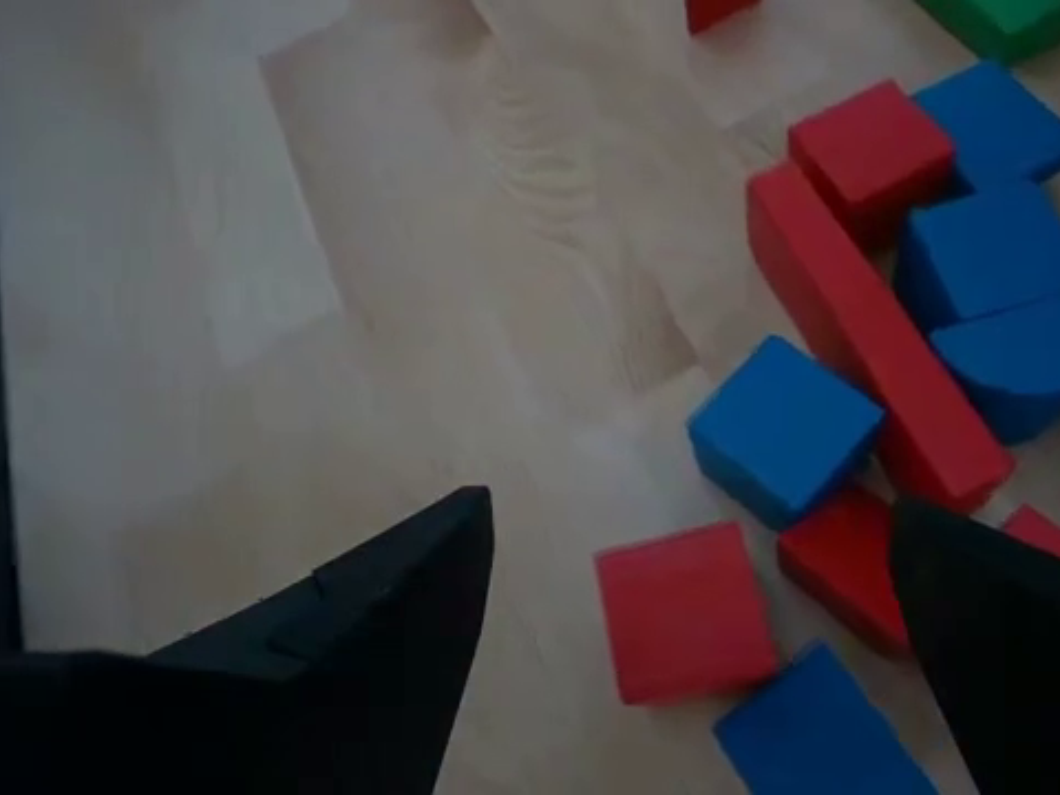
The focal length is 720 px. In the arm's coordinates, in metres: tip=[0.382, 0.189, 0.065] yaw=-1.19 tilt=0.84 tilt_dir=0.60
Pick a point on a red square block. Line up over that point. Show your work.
Red square block: at (683, 597)
Where the gripper would land: (719, 572)
Offset right in the picture ≈ -0.007 m
Offset up in the picture ≈ -0.005 m
Picture right, in the arm's axes = (cos(yaw), sin(yaw)) = (cos(-1.19), sin(-1.19)) = (0.372, -0.928)
Picture up, in the arm's axes = (-sin(yaw), cos(yaw)) = (0.928, 0.372)
Move = offset right × picture right + offset up × picture up = -0.007 × (0.372, -0.928) + (-0.005) × (0.928, 0.372) = (-0.007, 0.005) m
New position = tip + move = (0.382, 0.189) + (-0.007, 0.005) = (0.375, 0.194) m
Length of the move = √((-0.007)² + 0.005²) = 0.009 m
Lined up before the move (within 0.02 m)? 0.009 < 0.02, so yes
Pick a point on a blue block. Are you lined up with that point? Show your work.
Blue block: at (809, 743)
Where the gripper would land: (719, 572)
Offset right in the picture ≈ 0.014 m
Offset up in the picture ≈ -0.030 m
Picture right, in the arm's axes = (cos(yaw), sin(yaw)) = (cos(-1.19), sin(-1.19)) = (0.372, -0.928)
Picture up, in the arm's axes = (-sin(yaw), cos(yaw)) = (0.928, 0.372)
Move = offset right × picture right + offset up × picture up = 0.014 × (0.372, -0.928) + (-0.030) × (0.928, 0.372) = (-0.023, -0.024) m
New position = tip + move = (0.382, 0.189) + (-0.023, -0.024) = (0.359, 0.165) m
Length of the move = √((-0.023)² + (-0.024)²) = 0.033 m
Lined up (within 0.02 m)? 0.033 ≥ 0.02, so no
